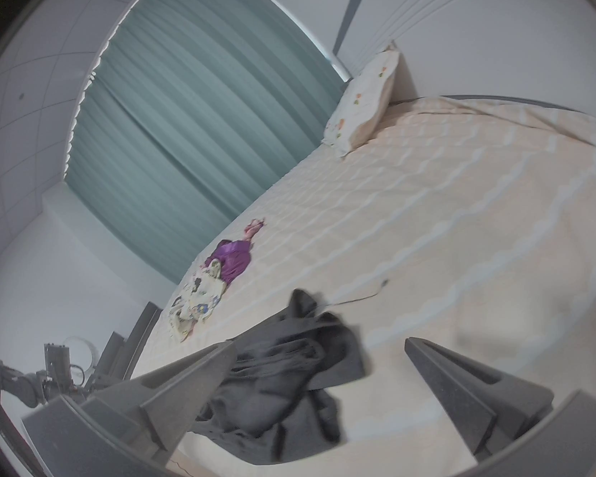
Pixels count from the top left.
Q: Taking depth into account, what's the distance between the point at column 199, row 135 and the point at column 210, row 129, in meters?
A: 0.125 meters
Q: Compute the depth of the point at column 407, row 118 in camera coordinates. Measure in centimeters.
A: 48.6 centimeters
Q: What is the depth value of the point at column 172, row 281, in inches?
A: 102.3 inches
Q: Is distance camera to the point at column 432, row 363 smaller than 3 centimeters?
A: no
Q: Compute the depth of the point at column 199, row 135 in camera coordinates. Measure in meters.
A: 1.474 meters
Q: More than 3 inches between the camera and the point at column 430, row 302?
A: yes
